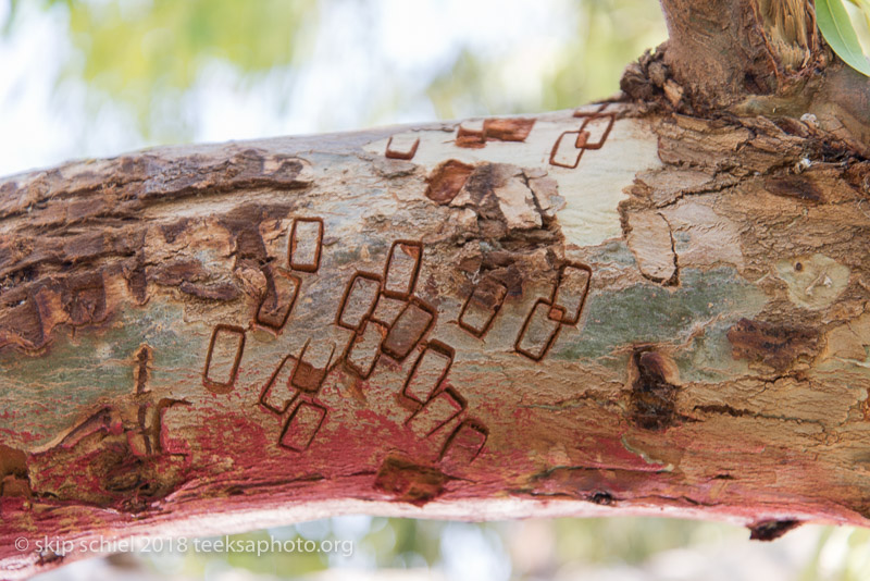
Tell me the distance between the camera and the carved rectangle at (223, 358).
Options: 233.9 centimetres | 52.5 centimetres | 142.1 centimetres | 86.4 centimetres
52.5 centimetres
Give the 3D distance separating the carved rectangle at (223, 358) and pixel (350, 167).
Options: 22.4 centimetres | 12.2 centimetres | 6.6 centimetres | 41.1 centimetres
12.2 centimetres
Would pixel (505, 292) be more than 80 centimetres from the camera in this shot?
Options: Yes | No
No
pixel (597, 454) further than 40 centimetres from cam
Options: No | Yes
Yes
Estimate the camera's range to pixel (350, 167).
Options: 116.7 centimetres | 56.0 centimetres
56.0 centimetres
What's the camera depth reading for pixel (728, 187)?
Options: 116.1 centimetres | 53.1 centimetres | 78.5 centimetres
53.1 centimetres
